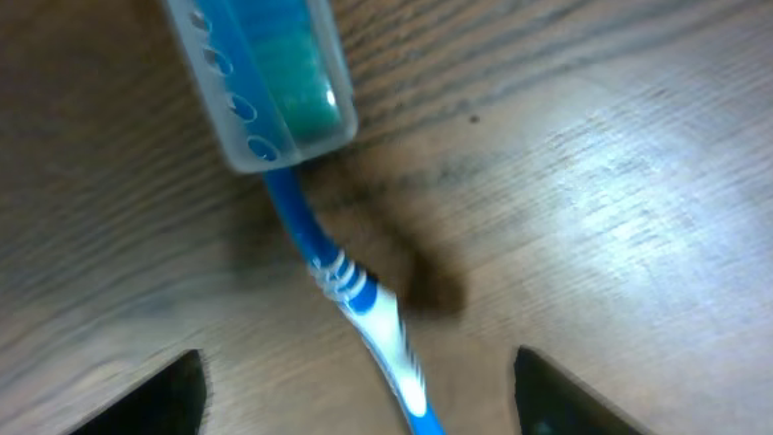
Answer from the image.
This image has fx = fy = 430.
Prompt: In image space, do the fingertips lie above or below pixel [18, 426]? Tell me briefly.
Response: In the camera image, the fingertips are above pixel [18, 426].

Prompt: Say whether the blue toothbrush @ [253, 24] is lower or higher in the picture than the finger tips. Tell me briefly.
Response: In the picture, the blue toothbrush @ [253, 24] appears higher than the finger tips.

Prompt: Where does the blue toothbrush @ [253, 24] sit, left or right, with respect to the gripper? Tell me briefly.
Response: The side of the gripper that the blue toothbrush @ [253, 24] is on is the left.

